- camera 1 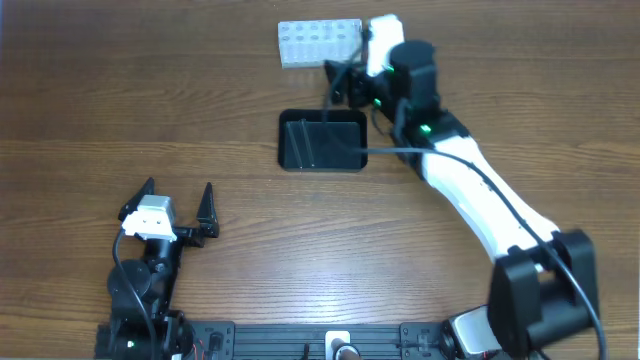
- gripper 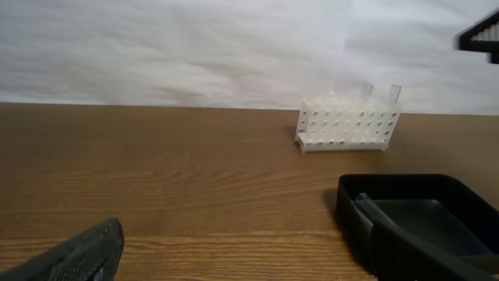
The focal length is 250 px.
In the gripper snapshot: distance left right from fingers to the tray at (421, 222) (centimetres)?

Should be 22.9 cm to the right.

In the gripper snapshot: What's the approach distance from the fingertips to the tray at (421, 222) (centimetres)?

Something like 20.0 cm.

